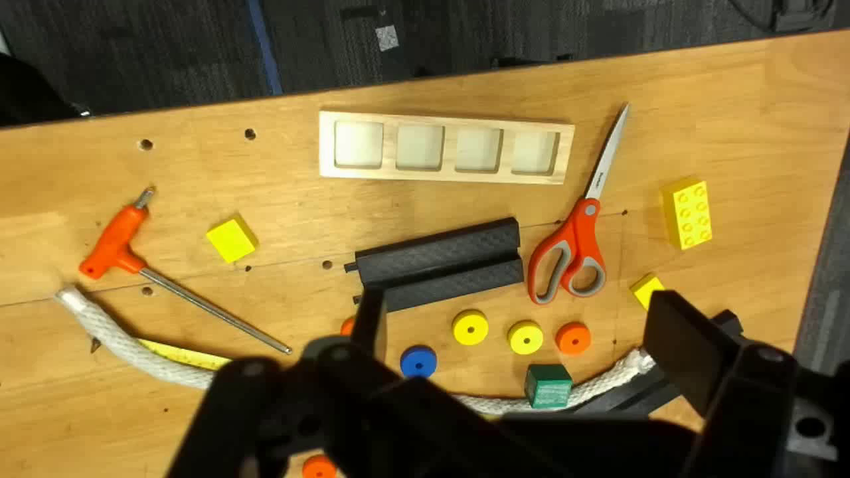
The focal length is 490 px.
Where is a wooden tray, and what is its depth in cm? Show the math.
Position in the image: (445, 176)
Edge pixels: (319, 143), (569, 155)
Size in pixels = sqrt((569 - 319)**2 + (155 - 143)**2) = 250 px
True size ~ 21.5 cm
Depth = focal length * true size / size in pixels = 490 * 21.5 / 250 = 42.1 cm
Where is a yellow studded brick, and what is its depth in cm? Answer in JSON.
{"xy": [690, 213], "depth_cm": 46.3}
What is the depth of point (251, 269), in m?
0.439
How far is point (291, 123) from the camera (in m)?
0.392
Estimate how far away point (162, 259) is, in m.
0.423
